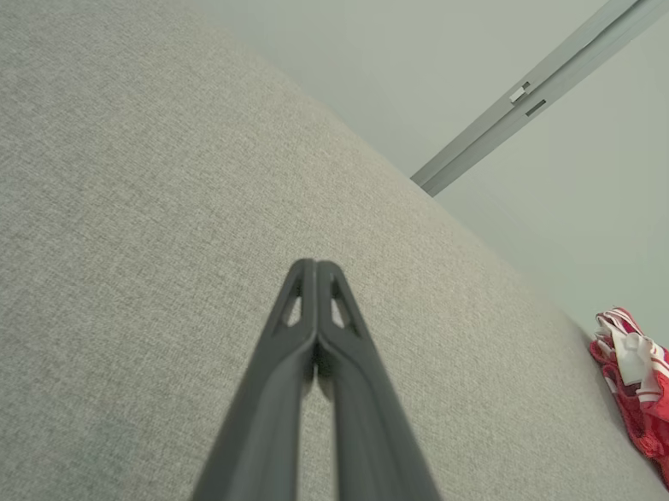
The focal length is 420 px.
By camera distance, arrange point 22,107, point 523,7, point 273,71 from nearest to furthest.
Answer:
point 22,107, point 273,71, point 523,7

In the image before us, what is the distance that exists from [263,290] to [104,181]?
92mm

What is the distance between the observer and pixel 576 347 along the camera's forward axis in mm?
475

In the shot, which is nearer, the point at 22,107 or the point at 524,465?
the point at 22,107

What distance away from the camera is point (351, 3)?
59.5 centimetres

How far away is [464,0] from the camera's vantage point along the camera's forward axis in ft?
1.924

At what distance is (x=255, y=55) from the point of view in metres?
0.389

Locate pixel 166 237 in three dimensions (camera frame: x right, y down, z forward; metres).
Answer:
(-0.079, -0.006, 0.192)

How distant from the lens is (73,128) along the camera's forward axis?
0.190m

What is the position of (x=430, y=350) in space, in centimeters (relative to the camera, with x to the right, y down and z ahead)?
(6.2, 6.5, 27.7)

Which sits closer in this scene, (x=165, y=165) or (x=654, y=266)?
(x=165, y=165)

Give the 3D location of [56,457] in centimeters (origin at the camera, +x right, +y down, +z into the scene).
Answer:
(-8.9, 6.7, 12.5)

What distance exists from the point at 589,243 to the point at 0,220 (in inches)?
35.57

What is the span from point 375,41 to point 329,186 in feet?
1.359

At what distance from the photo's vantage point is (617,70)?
634mm

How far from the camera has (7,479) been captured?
0.373 ft

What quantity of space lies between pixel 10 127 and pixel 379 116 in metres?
0.598

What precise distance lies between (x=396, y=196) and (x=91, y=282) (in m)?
0.287

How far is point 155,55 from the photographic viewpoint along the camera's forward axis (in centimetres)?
27.0

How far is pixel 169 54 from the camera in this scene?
281 millimetres

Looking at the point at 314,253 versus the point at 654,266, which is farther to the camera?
the point at 654,266

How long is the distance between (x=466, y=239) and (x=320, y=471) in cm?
32.4

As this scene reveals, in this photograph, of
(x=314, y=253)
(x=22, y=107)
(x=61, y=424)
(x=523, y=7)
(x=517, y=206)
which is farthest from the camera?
(x=517, y=206)
